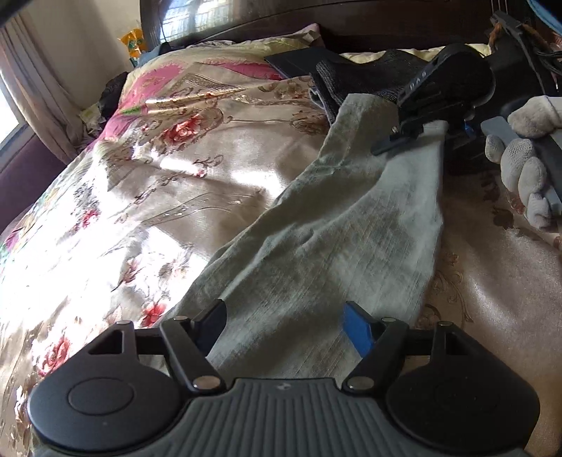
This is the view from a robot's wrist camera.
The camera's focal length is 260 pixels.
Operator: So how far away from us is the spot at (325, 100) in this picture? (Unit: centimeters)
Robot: 31.3 cm
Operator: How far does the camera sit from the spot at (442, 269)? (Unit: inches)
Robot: 6.5 in
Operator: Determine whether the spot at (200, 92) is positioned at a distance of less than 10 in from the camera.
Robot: No
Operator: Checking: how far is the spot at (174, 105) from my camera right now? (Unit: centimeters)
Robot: 53.8 cm
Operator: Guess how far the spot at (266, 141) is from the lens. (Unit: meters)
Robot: 0.341 m
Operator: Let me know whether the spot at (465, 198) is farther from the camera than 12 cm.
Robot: Yes
